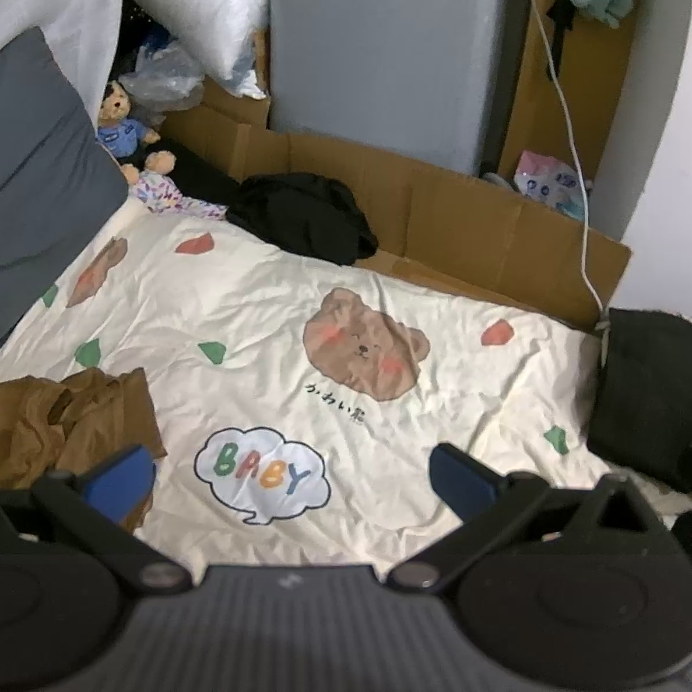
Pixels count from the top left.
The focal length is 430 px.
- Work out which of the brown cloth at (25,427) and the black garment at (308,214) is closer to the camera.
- Between the brown cloth at (25,427) and the black garment at (308,214), the one more in the foreground is the brown cloth.
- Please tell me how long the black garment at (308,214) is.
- The object referred to as the black garment at (308,214) is roughly 29.8 centimetres long.
